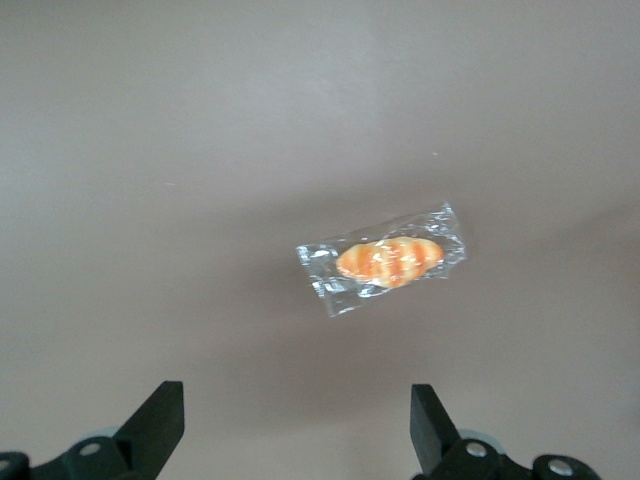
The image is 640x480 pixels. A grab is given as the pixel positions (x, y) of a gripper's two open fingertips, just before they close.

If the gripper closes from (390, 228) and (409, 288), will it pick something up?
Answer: Yes

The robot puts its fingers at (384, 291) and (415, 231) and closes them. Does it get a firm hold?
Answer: Yes

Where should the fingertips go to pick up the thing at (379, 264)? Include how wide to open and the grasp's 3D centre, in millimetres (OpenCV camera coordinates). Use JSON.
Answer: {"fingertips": [[387, 230], [399, 290]], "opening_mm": 85, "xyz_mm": [94, 21, 511]}

